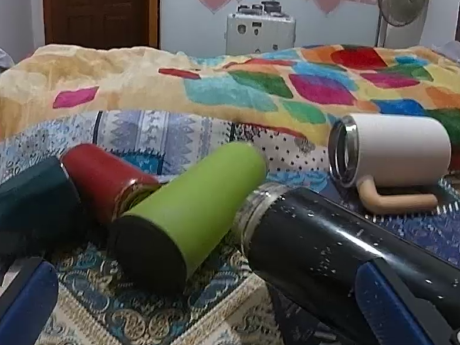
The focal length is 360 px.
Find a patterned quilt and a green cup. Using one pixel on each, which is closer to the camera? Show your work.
Patterned quilt: at (293, 91), depth ≈ 80.9 cm
Green cup: at (159, 242), depth ≈ 22.3 cm
Comparison: 22.3 < 80.9
Answer: green cup
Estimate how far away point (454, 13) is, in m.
1.45
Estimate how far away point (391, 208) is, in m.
0.33
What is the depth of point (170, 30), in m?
2.10
